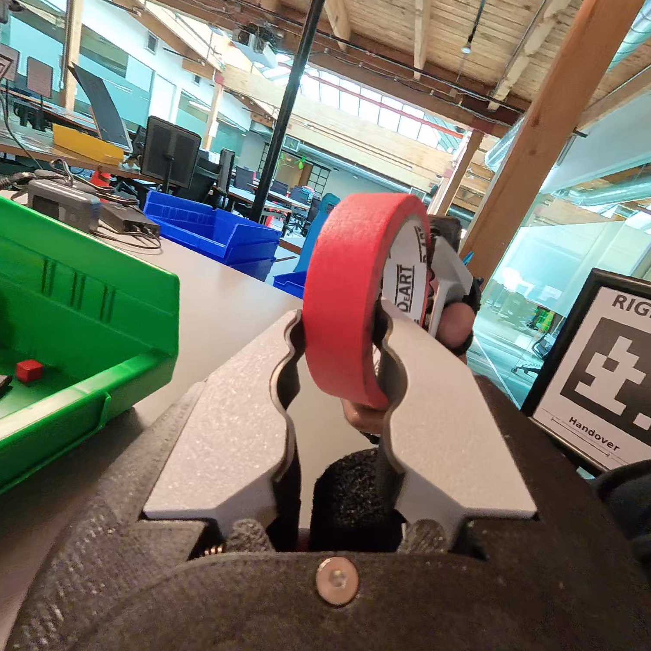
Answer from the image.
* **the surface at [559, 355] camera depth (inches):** 24.3
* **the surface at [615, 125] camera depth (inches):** 144.3
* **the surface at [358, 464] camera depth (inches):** 8.4
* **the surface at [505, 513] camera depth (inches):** 2.3
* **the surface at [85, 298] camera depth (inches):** 9.8
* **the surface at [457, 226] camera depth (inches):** 12.2
